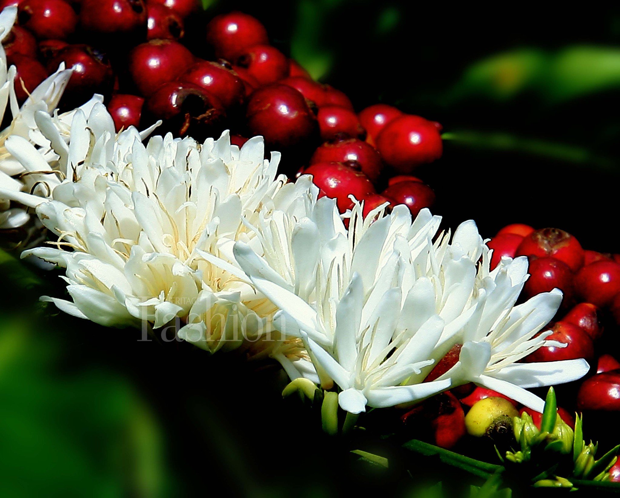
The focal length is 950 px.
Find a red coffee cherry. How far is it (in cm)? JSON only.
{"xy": [350, 155], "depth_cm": 20.1}
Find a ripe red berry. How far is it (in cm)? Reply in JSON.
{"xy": [184, 110], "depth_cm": 18.6}
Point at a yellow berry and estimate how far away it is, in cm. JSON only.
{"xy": [489, 415], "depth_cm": 15.7}
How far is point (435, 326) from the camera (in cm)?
13.0
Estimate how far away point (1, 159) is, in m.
0.165
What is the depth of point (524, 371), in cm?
14.0
